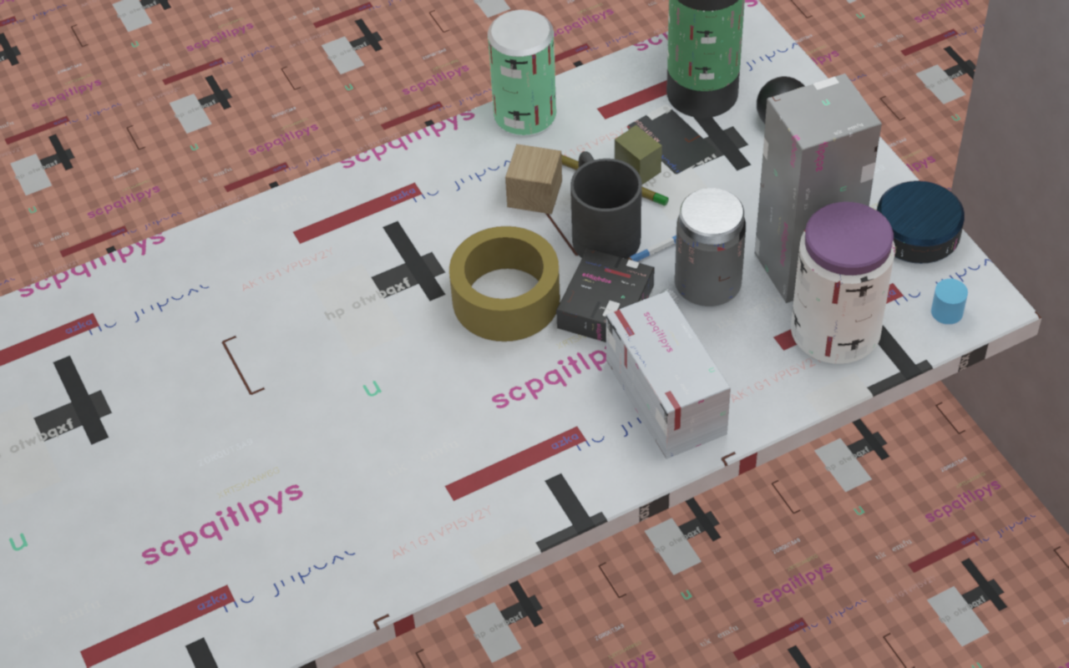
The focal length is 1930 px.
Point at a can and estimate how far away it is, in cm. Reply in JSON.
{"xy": [523, 72], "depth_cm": 193.1}
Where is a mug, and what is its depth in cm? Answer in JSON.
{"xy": [605, 193], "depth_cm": 191.0}
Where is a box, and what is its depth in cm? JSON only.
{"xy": [811, 167], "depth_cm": 171.3}
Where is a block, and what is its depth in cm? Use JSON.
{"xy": [534, 179], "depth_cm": 190.8}
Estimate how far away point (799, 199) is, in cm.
174.3
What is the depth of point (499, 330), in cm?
183.0
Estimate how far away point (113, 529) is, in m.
1.728
